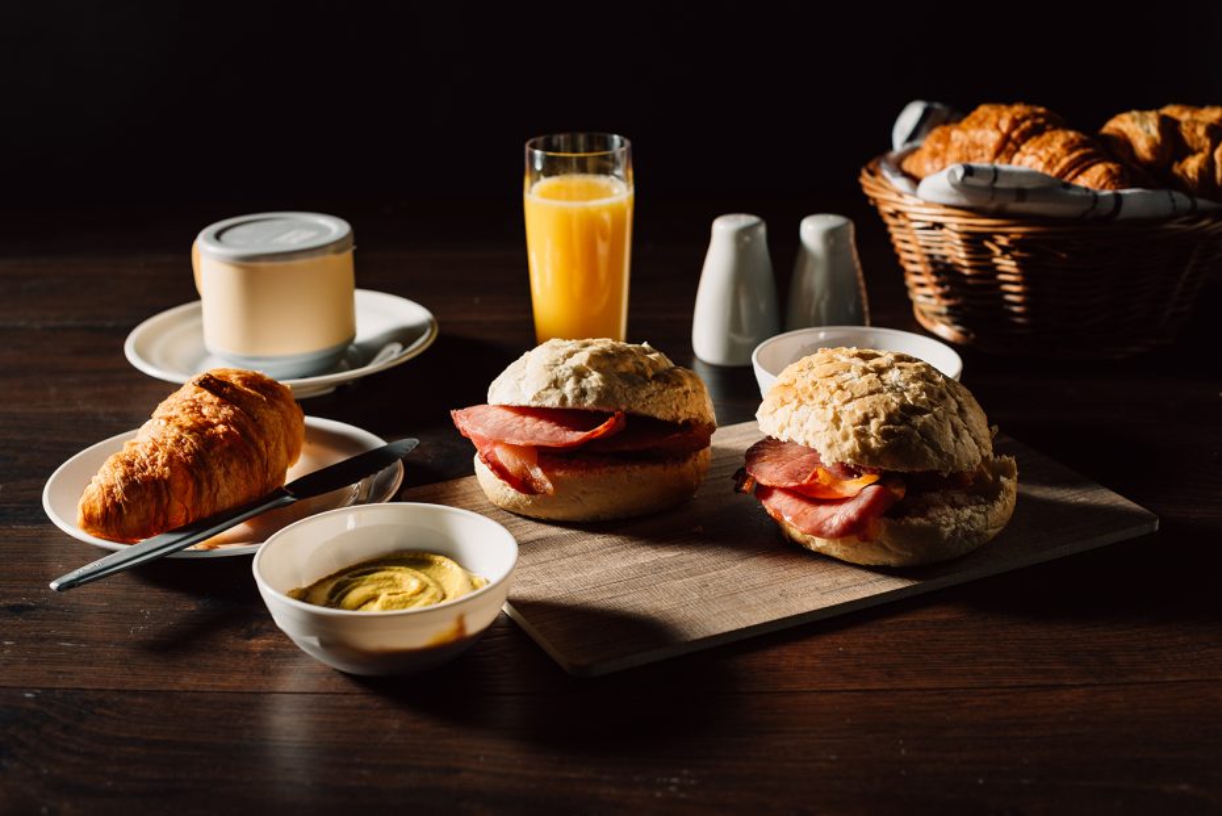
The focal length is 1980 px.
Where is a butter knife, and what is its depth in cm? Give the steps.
Location: (241, 513)
Edge pixels: (51, 586), (419, 442)
Size in pixels = √((419 - 51)² + (586 - 442)²) = 395 px
Physical size ≈ 16.7 cm
Depth = focal length · physical size / size in pixels = 1980 · 16.7 / 395 = 83.7 cm
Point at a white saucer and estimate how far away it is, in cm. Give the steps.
Location: (258, 527)
Edge pixels: (42, 506), (402, 475)
Size in pixels = √((402 - 42)² + (506 - 475)²) = 361 px
Physical size ≈ 16.2 cm
Depth = focal length · physical size / size in pixels = 1980 · 16.2 / 361 = 88.9 cm
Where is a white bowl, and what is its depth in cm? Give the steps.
Location: (397, 626)
Edge pixels: (260, 591), (513, 576)
Size in pixels = √((513 - 260)² + (591 - 576)²) = 253 px
Physical size ≈ 9.7 cm
Depth = focal length · physical size / size in pixels = 1980 · 9.7 / 253 = 75.9 cm
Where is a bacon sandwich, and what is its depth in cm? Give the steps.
Location: (877, 461)
Edge pixels: (758, 422), (1013, 503)
Size in pixels = √((1013 - 758)² + (503 - 422)²) = 268 px
Physical size ≈ 11.2 cm
Depth = focal length · physical size / size in pixels = 1980 · 11.2 / 268 = 82.7 cm
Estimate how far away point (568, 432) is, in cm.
86.4
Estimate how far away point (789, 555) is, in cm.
84.4
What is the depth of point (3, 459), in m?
0.962
